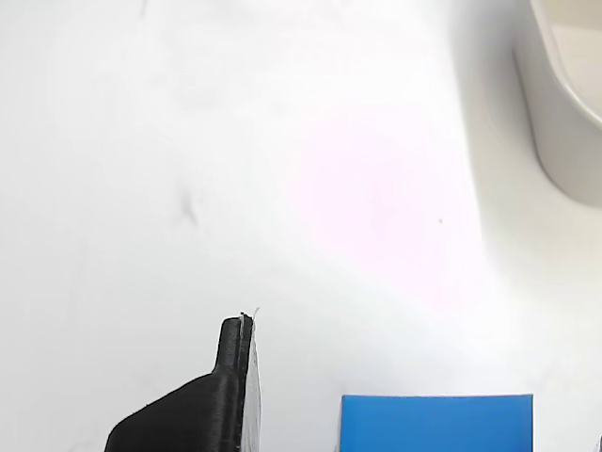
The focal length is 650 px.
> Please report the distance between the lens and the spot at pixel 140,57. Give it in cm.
approx. 39.1 cm
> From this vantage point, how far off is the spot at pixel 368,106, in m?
approx. 0.374 m
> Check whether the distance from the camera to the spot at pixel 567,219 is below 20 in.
yes
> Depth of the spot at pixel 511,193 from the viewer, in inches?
approx. 13.8 in
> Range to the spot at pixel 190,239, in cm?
approx. 33.2 cm
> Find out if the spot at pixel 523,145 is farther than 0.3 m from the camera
yes
